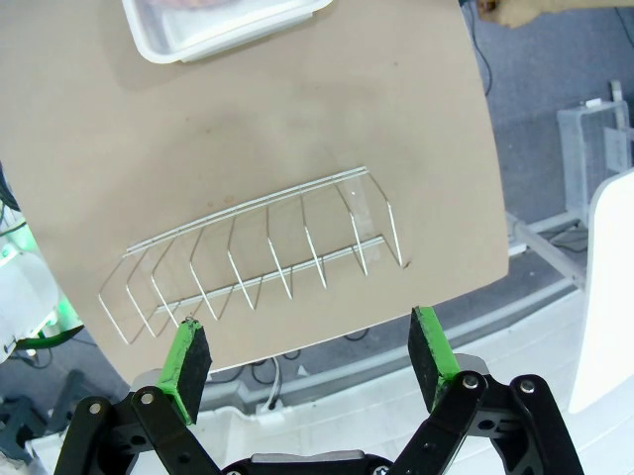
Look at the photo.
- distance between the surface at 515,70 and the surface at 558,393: 130.2 centimetres
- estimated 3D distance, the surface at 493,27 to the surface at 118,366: 154.3 centimetres
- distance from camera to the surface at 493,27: 108.7 centimetres
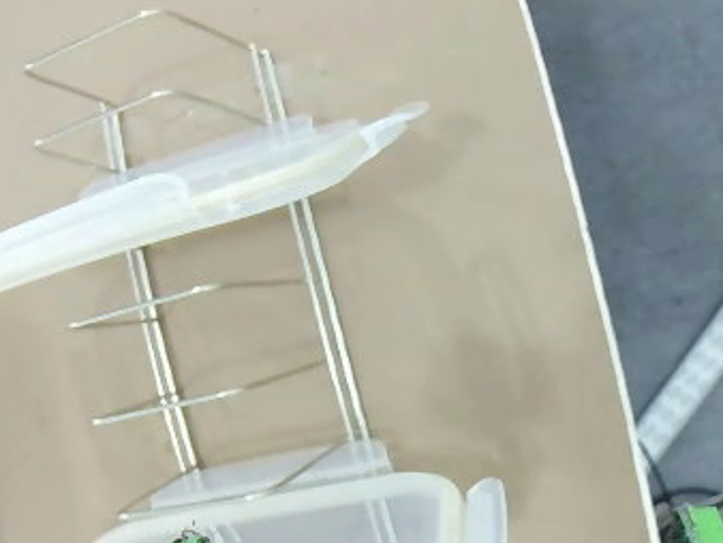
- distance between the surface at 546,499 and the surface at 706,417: 95.3 centimetres
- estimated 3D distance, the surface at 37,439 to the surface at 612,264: 98.5 centimetres
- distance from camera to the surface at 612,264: 119.7 centimetres
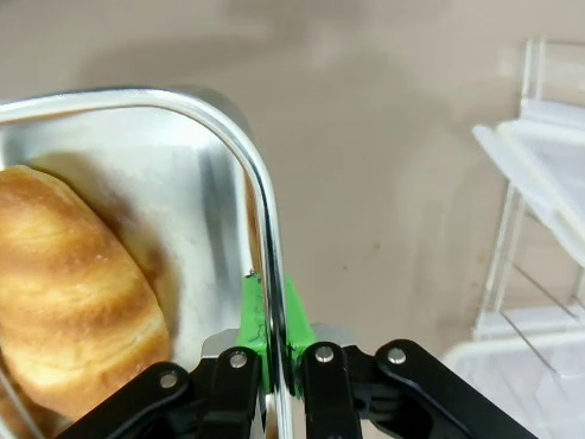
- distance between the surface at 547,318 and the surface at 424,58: 23.3 centimetres
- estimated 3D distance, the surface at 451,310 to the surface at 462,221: 7.2 centimetres
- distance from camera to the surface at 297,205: 27.8 centimetres
